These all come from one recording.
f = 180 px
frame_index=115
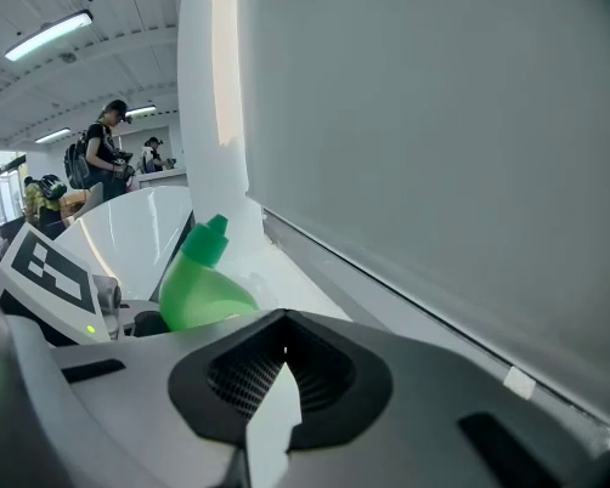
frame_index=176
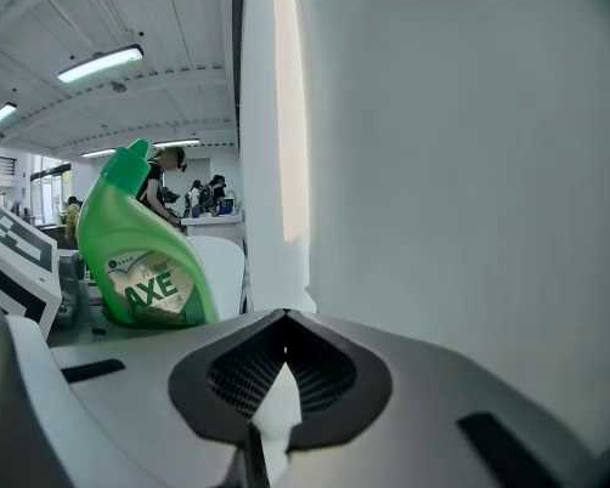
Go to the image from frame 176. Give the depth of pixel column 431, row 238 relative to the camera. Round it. Approx. 7 in
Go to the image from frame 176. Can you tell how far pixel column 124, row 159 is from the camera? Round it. Approx. 3 in
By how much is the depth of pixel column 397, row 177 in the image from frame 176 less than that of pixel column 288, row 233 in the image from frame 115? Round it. 16 in
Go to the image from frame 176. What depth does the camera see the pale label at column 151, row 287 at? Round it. Approx. 4 in
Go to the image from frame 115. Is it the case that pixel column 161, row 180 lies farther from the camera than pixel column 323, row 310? Yep
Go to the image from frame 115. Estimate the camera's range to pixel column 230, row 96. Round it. Approx. 15 in
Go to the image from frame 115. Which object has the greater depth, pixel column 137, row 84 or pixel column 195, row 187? Pixel column 137, row 84
